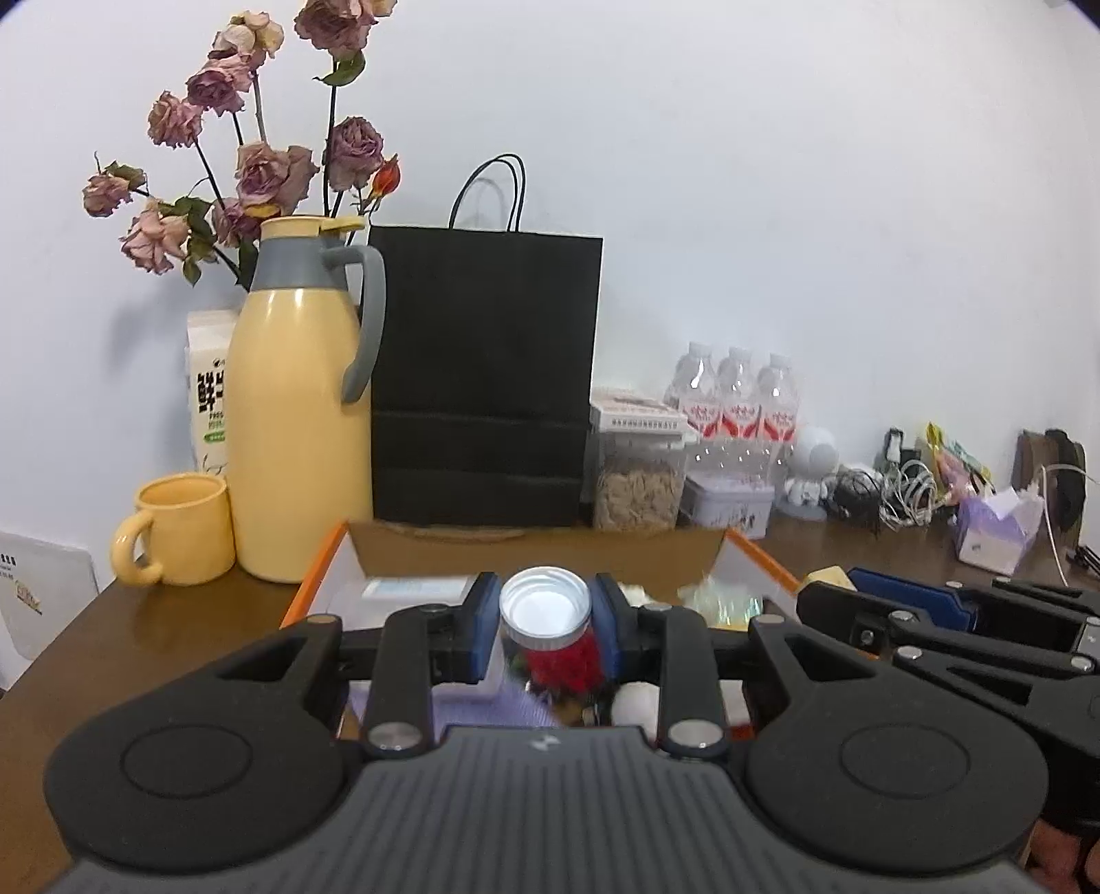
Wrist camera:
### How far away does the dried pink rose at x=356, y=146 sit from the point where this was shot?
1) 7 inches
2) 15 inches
2)

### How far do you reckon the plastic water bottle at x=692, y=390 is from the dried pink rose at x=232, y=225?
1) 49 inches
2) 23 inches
2)

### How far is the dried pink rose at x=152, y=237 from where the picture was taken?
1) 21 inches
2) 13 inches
2)

